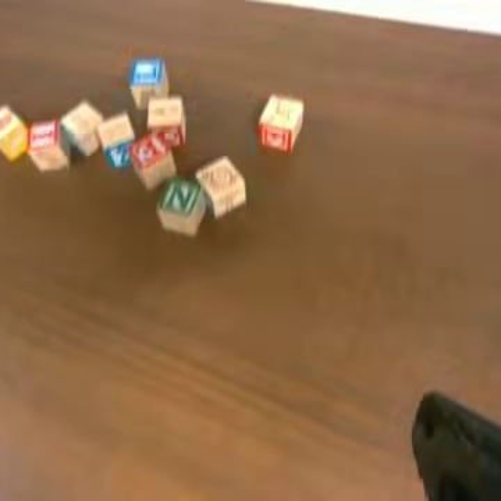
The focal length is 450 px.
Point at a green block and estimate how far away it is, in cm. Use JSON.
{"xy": [181, 202], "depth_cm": 36.2}
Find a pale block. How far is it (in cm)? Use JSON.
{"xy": [280, 124], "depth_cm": 38.5}
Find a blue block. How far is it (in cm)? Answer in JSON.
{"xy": [148, 74], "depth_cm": 43.2}
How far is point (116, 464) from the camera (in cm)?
30.8
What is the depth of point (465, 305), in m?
0.328
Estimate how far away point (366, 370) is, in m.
0.316
